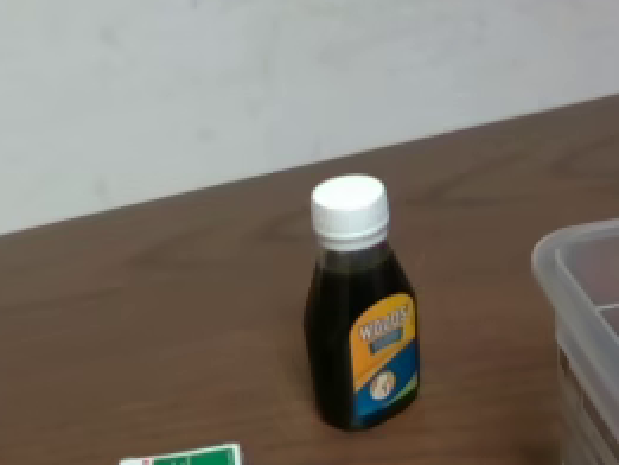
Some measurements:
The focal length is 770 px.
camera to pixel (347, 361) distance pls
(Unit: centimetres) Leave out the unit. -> 33.1
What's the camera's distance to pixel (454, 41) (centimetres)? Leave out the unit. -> 61.2
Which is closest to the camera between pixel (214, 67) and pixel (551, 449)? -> pixel (551, 449)
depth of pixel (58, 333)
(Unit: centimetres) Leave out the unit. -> 45.6
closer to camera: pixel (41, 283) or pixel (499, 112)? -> pixel (41, 283)
